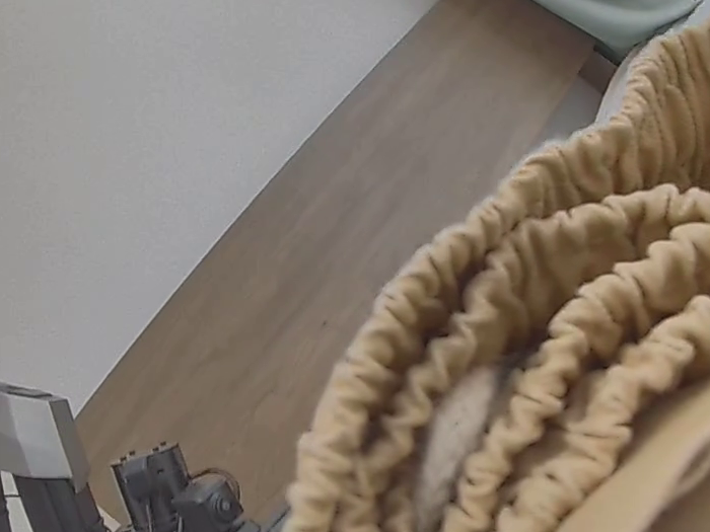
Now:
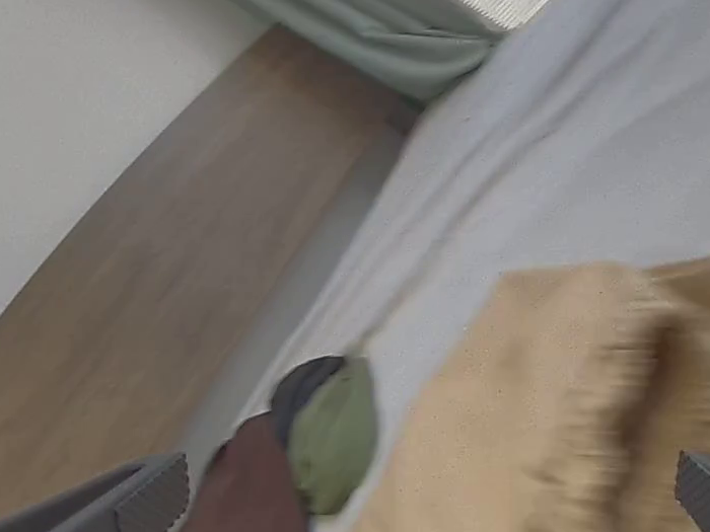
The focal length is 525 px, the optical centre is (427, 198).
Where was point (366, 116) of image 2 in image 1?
[564, 63]
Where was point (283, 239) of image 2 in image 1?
[489, 182]
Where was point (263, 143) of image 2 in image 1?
[466, 87]
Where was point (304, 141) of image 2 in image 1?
[506, 86]
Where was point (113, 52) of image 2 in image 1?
out of view
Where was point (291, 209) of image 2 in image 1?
[496, 153]
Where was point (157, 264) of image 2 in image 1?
[369, 202]
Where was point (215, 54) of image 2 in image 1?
out of view
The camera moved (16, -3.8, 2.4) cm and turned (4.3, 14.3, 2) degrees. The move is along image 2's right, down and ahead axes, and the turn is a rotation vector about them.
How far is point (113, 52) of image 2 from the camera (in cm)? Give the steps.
Same point in image 1: out of view, so can't triangulate
Depth by eye ≈ 112.0 cm
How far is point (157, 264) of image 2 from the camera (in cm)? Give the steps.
Same point in image 1: (369, 202)
Lens distortion: too large to triangulate
Depth by eye ≈ 96.1 cm
